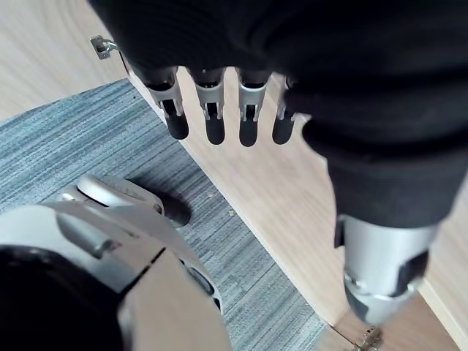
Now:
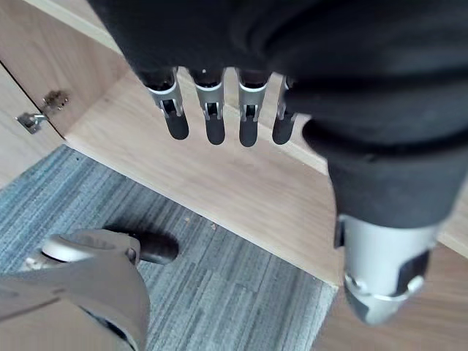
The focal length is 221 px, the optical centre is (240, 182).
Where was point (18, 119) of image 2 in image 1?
[91, 40]
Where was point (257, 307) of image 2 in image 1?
[240, 304]
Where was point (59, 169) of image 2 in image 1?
[115, 101]
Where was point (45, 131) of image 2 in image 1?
[113, 61]
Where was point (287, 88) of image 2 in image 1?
on the gripper
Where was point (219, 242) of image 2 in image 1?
[231, 229]
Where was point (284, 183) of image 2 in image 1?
[319, 202]
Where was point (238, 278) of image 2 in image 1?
[233, 271]
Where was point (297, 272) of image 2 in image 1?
[292, 291]
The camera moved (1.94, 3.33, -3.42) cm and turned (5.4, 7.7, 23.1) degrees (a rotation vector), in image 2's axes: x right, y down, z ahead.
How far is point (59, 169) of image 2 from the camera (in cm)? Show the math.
In image 1: (115, 101)
Lens distortion: small
Without the rotation = (115, 101) rotated by (-5.4, -7.7, -23.1) degrees = (56, 182)
Parallax in y = 182 - 169 = 13 px
Pixels from centre = 182 - 182 = 0 px
Depth = (focal length * move down - pixels from centre * move ahead) / parallax = (221 * 3.33 - 0 * (-3.42)) / 13 = (735.93 - 0) / 13 = 735.93 / 13 = 56.6 cm
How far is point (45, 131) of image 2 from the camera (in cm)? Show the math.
In image 1: (113, 61)
Lens distortion: small
Without the rotation = (113, 61) rotated by (-5.4, -7.7, -23.1) degrees = (39, 144)
Parallax in y = 144 - 131 = 13 px
Pixels from centre = 144 - 182 = -38 px
Depth = (focal length * move down - pixels from centre * move ahead) / parallax = (221 * 3.33 - (-38) * (-3.42)) / 13 = (735.93 - 129.96) / 13 = 605.97 / 13 = 46.6 cm
